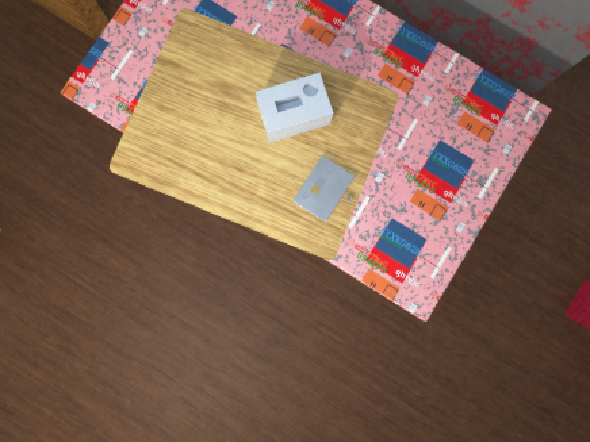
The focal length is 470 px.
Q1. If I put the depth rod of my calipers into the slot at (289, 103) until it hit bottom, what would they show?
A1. About 3.2 centimetres.

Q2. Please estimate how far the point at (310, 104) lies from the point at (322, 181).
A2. About 17.3 centimetres.

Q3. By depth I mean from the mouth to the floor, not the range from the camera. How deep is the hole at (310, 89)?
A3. About 1.6 centimetres.

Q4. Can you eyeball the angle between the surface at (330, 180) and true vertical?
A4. About 90 degrees.

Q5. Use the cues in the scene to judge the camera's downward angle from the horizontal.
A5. About 82 degrees.

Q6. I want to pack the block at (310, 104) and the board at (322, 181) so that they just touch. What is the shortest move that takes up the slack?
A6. About 6.7 centimetres.

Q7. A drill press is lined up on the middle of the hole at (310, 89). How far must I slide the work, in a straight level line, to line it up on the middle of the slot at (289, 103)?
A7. About 5.6 centimetres.

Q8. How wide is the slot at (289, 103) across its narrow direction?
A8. About 2.6 centimetres.

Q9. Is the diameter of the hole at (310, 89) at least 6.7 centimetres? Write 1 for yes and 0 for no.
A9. 0

